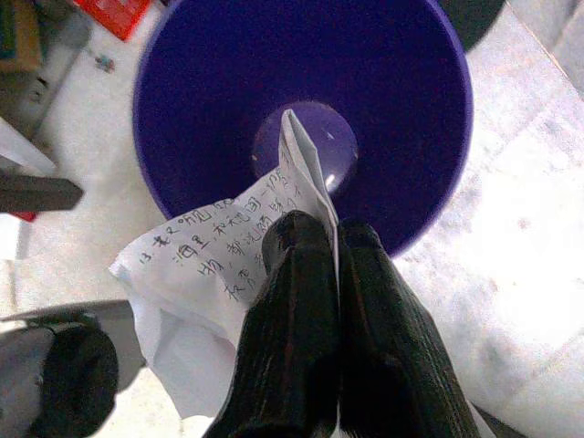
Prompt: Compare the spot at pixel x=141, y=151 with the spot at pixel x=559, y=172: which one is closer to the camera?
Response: the spot at pixel x=141, y=151

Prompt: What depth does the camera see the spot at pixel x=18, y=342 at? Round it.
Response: 11 in

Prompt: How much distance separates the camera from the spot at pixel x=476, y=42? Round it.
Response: 22 in

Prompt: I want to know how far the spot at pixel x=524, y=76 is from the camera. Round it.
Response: 23 in

